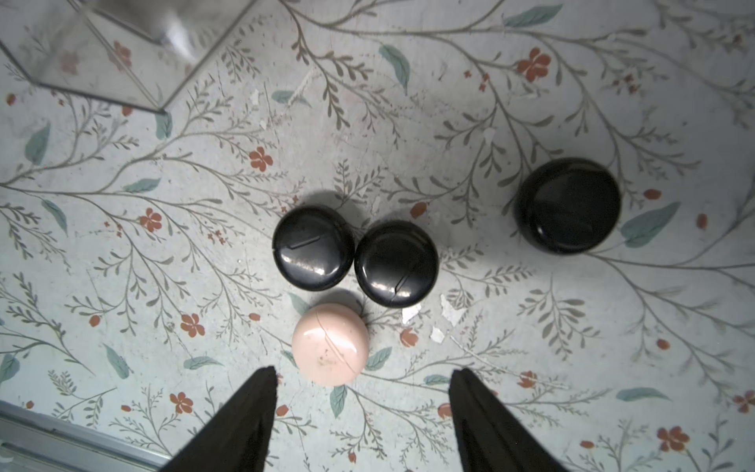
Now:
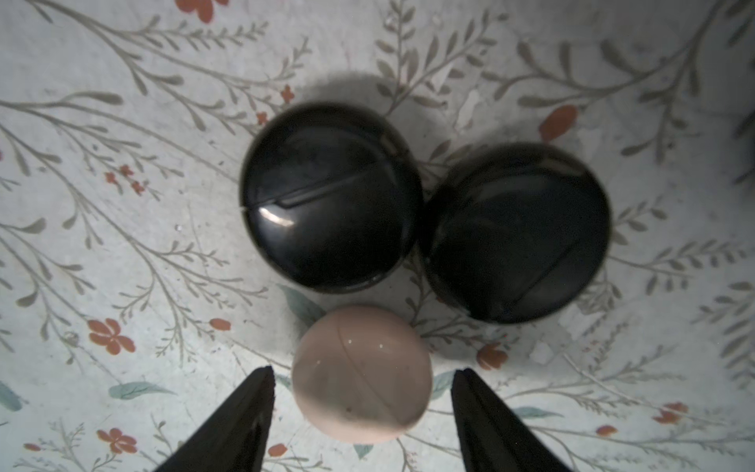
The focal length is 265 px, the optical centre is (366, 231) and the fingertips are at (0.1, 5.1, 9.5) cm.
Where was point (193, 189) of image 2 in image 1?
[248, 241]
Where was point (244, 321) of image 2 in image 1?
[268, 314]
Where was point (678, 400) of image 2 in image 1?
[529, 369]
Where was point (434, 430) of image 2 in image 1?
[381, 394]
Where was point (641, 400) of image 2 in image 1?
[506, 369]
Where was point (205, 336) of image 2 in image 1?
[245, 324]
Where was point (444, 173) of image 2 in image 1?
[366, 232]
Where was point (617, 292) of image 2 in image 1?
[470, 296]
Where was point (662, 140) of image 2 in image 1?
[468, 216]
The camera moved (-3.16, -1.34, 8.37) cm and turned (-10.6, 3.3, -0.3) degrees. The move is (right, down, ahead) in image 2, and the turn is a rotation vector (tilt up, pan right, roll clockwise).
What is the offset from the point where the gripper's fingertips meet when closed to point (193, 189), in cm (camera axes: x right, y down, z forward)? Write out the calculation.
Match in image 1: (248, 241)
Lens distortion: small
Without the rotation = (248, 241) rotated by (10.6, -3.3, 0.3) degrees = (228, 191)
Parallax in x = 228 - 193 = 35 px
Pixels from centre = 228 - 366 = -138 px
Depth = (focal length * move right - pixels from centre * move ahead) / parallax = (265 * (-3.16) - (-138) * 8.37) / 35 = (-837.4 - (-1155.06)) / 35 = 317.66 / 35 = 9.1 cm
Right of the camera = (x - centre x) * depth / focal length = (193 - 366) * 9.1 / 265 = -5.9 cm
Down from the camera = (y - centre y) * depth / focal length = (189 - 231) * 9.1 / 265 = -1.4 cm
Offset = (right, down, depth) - fingertips = (-5.9, -1.4, 9.1) - (0.1, 5.1, 9.5) = (-6.0, -6.5, -0.4) cm
Is that point where the fingertips would close? no
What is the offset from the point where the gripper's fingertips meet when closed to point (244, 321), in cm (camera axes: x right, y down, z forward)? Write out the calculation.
Match in image 1: (268, 314)
Lens distortion: small
Without the rotation = (268, 314) rotated by (10.6, -3.3, 0.3) degrees = (254, 263)
Parallax in y = 263 - 321 = -58 px
Pixels from centre = 263 - 231 = 32 px
Depth = (focal length * move down - pixels from centre * move ahead) / parallax = (265 * (-1.34) - 32 * 8.37) / (-58) = (-355.1 - 267.84) / (-58) = -622.94 / (-58) = 10.7 cm
Right of the camera: about -4.9 cm
Down from the camera: about 3.4 cm
Offset = (right, down, depth) - fingertips = (-4.9, 3.4, 10.7) - (0.1, 5.1, 9.5) = (-5.0, -1.7, 1.2) cm
Is that point where the fingertips would close? no
